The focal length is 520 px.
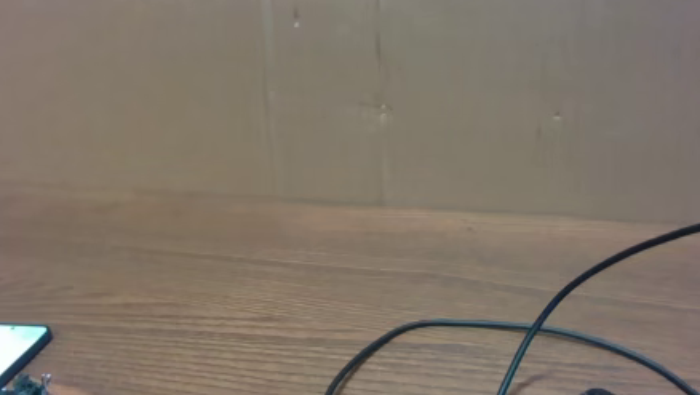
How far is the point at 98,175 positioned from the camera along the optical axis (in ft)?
2.55

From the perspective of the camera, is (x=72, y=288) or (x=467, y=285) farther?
(x=72, y=288)

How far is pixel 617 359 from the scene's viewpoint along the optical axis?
374 mm

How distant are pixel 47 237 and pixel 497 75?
1.866ft

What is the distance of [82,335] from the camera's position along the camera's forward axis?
43.3 centimetres

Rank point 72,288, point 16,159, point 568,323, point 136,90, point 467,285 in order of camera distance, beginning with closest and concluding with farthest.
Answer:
1. point 568,323
2. point 467,285
3. point 72,288
4. point 136,90
5. point 16,159

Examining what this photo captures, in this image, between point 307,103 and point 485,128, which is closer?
point 485,128

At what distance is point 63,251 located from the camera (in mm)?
587

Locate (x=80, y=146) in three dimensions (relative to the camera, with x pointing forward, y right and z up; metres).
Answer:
(0.766, -0.407, 0.077)

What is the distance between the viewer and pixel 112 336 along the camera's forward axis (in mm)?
428

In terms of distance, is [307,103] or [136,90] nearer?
[307,103]

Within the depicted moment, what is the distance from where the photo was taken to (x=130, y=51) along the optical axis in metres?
0.69

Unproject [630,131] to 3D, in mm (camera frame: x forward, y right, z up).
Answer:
(545, 286, 66)

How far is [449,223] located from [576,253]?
13.8cm

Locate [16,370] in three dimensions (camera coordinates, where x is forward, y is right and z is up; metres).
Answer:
(0.388, -0.263, -0.136)

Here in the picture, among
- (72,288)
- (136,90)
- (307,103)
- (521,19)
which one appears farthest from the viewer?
(136,90)

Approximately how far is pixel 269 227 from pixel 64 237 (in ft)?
0.85

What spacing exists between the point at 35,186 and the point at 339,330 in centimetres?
64.5

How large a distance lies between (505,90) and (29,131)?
702mm

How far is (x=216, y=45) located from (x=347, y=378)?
457 millimetres

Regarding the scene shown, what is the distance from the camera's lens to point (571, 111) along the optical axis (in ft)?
1.82

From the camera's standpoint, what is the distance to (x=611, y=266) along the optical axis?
490mm

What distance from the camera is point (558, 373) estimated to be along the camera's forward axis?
0.36 metres
